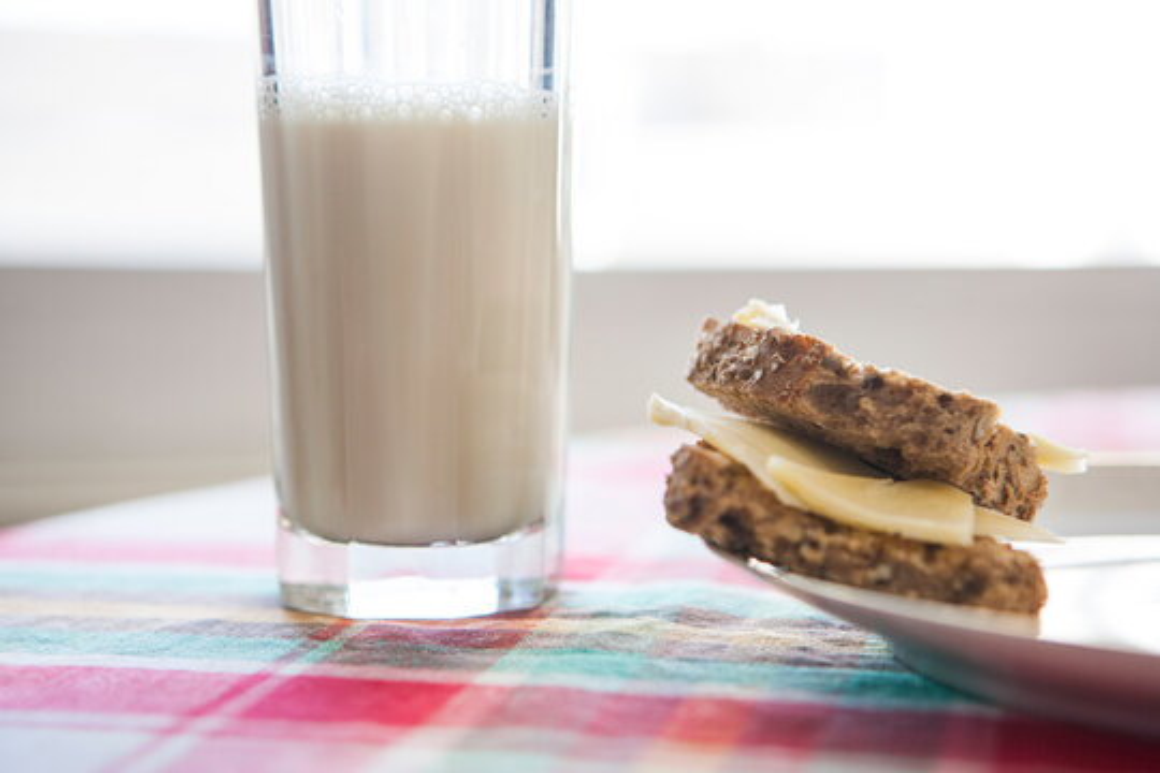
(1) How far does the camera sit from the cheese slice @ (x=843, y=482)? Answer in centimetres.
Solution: about 38.3 centimetres
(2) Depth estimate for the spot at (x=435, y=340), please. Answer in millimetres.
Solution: about 427 millimetres
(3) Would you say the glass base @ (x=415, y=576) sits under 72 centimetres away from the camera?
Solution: yes
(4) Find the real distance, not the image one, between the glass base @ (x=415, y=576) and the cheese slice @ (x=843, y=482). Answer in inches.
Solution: about 4.0 inches
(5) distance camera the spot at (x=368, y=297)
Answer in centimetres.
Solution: about 42.5 centimetres
